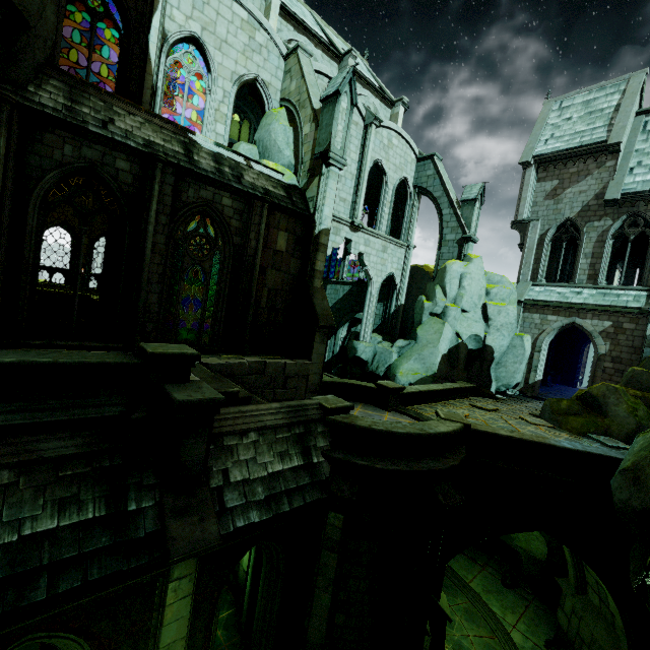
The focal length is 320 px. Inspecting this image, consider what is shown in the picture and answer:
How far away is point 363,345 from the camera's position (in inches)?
862

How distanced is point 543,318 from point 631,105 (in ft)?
44.8

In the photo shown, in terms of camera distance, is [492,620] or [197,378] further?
[492,620]

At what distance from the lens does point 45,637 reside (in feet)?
16.7

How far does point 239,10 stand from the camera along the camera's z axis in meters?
14.1

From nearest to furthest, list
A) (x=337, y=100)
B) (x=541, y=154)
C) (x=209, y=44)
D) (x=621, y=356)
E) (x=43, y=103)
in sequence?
(x=43, y=103), (x=337, y=100), (x=209, y=44), (x=621, y=356), (x=541, y=154)

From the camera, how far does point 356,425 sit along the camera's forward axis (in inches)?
334

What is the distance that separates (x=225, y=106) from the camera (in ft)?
47.1

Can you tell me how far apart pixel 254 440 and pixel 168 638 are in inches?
142

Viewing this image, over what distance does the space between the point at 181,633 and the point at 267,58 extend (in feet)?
67.1

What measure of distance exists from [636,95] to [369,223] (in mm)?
17760

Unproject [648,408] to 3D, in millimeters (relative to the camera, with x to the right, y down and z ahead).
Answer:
(14098, 3652, 14164)

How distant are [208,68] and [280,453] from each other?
15.7 metres

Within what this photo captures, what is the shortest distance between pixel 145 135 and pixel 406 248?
713 inches

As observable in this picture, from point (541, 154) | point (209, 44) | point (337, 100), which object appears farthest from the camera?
point (541, 154)

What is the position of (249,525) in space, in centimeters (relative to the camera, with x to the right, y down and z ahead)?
(-148, 393, 637)

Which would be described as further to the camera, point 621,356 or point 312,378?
point 621,356

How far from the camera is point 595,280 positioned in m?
19.8

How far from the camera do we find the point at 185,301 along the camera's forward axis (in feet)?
44.8

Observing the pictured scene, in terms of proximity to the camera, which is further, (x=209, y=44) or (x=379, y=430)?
(x=209, y=44)

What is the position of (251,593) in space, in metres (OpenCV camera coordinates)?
(-2.03, 7.41, 8.97)

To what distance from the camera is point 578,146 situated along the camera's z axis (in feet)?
67.5

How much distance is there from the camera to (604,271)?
1955 cm
